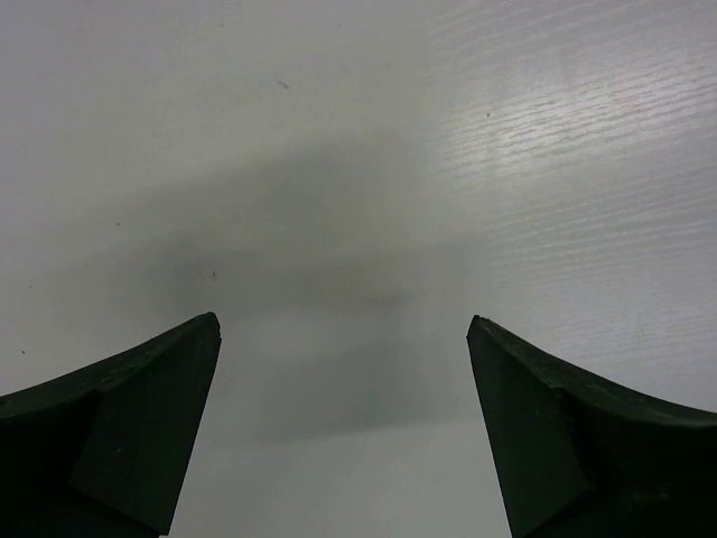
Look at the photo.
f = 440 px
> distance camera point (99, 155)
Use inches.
8.0
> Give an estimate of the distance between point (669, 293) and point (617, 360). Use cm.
3.7
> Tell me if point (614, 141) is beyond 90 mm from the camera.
yes
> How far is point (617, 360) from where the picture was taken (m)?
0.199
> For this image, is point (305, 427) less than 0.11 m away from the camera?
no
